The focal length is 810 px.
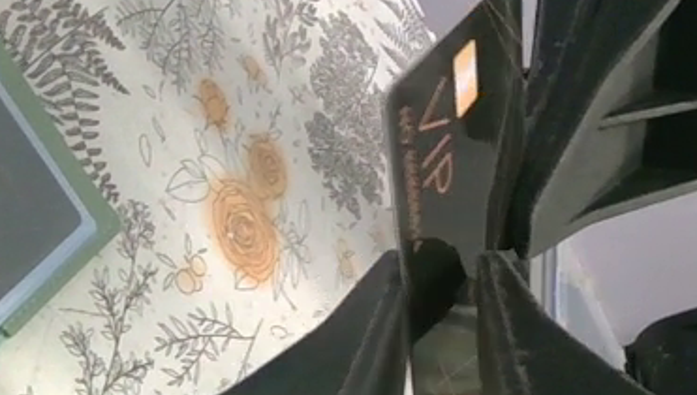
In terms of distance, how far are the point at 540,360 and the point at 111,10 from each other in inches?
10.31

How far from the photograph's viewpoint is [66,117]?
0.275 m

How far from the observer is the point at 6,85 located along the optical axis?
0.248 meters

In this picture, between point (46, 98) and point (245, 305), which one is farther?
point (245, 305)

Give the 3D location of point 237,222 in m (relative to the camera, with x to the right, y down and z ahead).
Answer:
(-0.043, 0.010, 0.337)

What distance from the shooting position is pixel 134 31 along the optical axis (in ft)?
1.048

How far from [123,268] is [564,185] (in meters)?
0.158

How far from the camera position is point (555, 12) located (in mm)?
183

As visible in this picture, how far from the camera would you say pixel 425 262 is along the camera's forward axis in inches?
5.38

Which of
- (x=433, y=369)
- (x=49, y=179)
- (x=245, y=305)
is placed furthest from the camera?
(x=245, y=305)

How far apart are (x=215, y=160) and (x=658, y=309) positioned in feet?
2.110

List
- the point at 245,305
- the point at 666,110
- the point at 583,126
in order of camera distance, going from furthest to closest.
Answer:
the point at 245,305
the point at 666,110
the point at 583,126

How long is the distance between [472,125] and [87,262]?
6.29 inches

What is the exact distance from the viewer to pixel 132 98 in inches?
12.04

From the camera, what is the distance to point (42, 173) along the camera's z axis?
0.805 ft

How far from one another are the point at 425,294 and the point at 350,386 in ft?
0.184

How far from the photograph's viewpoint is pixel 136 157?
297mm

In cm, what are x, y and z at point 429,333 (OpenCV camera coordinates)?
(1.5, 2.4, 14.3)

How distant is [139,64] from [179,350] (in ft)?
0.356

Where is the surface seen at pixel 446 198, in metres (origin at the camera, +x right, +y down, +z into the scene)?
(0.017, 0.000, 0.139)

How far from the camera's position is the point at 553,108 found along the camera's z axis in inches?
6.70

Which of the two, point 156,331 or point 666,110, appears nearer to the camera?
point 666,110

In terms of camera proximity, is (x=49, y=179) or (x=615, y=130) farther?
(x=49, y=179)
